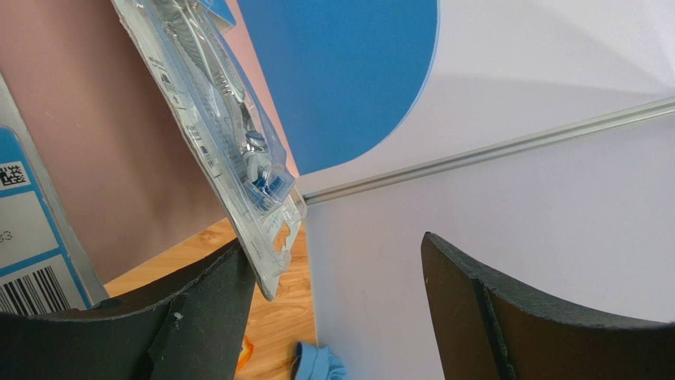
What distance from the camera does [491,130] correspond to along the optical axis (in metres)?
0.770

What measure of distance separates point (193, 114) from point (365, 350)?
951 millimetres

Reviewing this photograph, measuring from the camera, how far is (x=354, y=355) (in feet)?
3.114

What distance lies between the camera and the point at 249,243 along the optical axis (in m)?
0.117

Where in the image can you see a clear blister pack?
(230, 135)

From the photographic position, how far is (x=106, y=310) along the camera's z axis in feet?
0.209

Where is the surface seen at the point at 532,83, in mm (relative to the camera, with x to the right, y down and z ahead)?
(329, -190, 587)

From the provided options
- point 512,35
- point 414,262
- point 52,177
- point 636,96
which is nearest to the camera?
point 52,177

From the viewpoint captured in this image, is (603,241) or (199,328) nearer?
(199,328)

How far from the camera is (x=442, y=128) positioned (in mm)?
732

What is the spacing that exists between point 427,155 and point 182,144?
788mm

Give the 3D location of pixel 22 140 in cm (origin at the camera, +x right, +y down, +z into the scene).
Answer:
(-9.9, -1.6, 10.5)

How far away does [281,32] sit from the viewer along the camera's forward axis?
240mm

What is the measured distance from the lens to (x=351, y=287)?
0.982 metres

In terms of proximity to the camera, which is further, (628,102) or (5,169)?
(628,102)

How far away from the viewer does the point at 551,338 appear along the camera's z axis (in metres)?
0.055

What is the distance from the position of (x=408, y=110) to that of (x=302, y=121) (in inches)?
3.10

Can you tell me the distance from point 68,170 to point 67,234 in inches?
0.90
